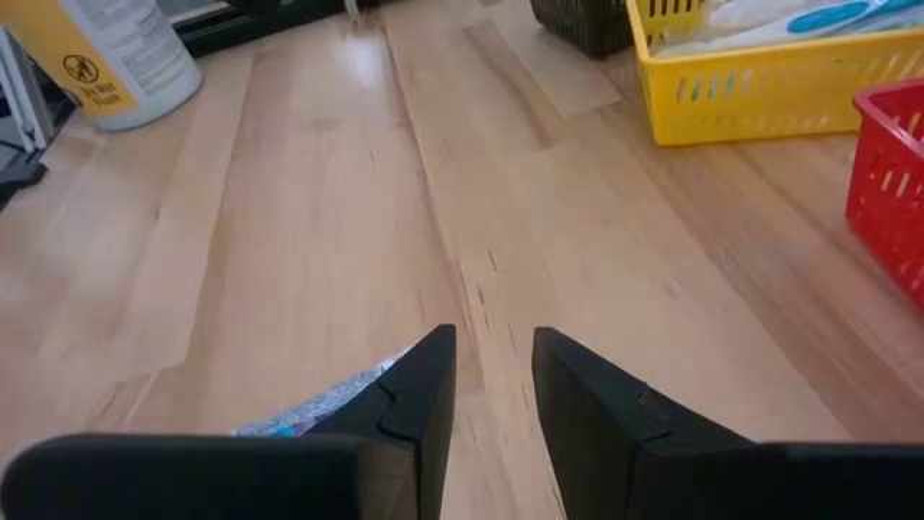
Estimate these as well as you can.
**Measure the gap from the fingertips to the red basket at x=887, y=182.
A. 0.165 metres
B. 0.076 metres**
A

